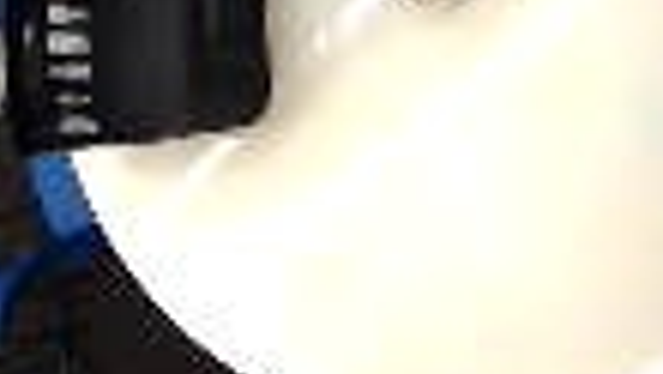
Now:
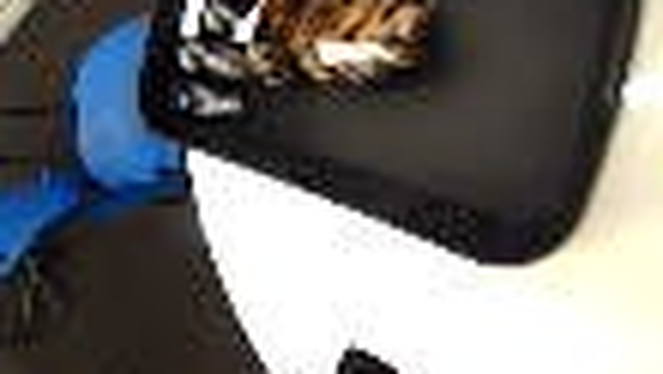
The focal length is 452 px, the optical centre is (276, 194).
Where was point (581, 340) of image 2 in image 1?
[327, 190]
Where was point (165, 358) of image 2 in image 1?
out of view
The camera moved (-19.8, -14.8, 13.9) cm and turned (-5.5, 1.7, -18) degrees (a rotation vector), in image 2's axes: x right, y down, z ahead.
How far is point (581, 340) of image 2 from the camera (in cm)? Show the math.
Same point in image 1: (327, 190)
Lens distortion: too large to triangulate
Estimated depth ≈ 30.6 cm
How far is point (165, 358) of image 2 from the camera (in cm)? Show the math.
Same point in image 1: out of view, so can't triangulate
Estimated depth ≈ 176.5 cm
